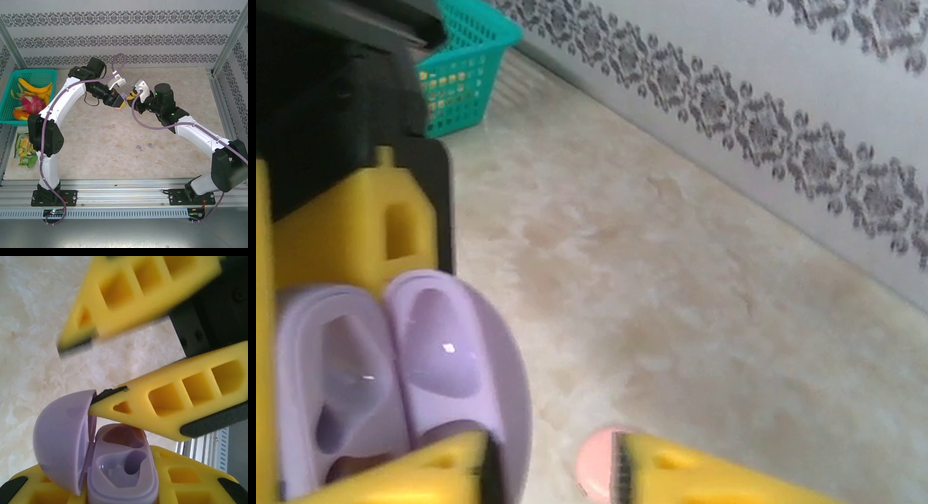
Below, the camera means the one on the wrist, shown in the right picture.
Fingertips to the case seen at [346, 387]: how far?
0.037 meters
